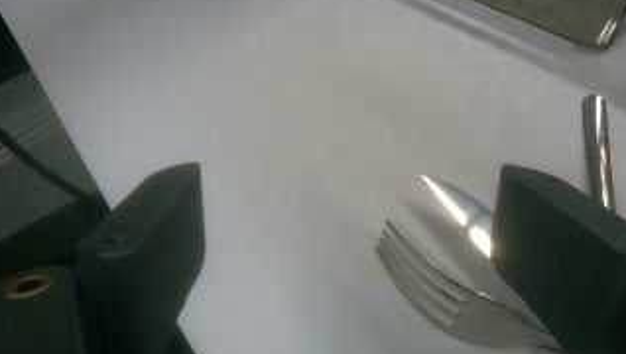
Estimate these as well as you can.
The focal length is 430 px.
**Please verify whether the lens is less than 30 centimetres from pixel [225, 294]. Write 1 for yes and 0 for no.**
1

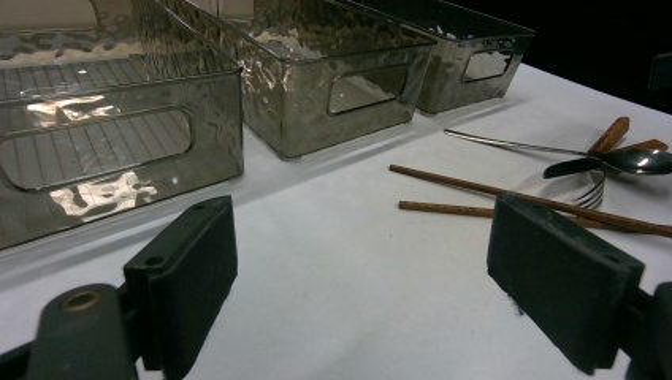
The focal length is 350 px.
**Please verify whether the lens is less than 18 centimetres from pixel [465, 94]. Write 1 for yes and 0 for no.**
0

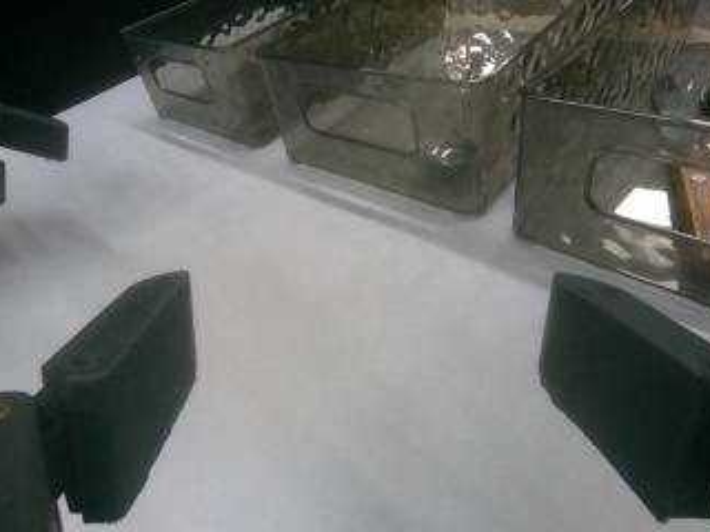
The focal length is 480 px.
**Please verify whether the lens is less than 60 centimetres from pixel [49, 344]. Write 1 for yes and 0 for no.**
1

